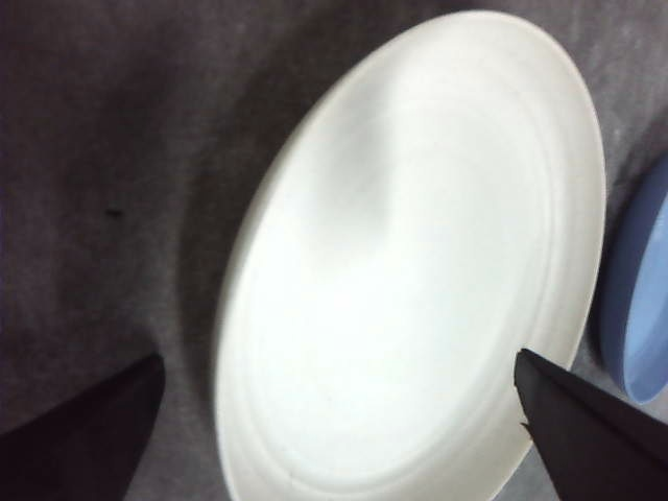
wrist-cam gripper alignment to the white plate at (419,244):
right: 3cm; up: 1cm
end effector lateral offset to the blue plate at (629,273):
right: 17cm
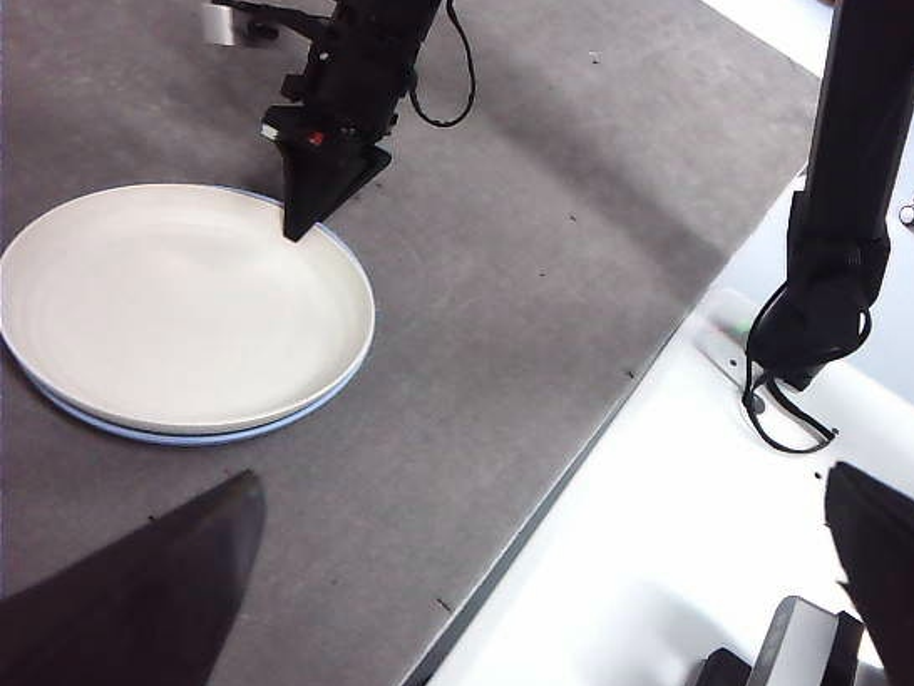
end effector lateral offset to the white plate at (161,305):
left: 24cm
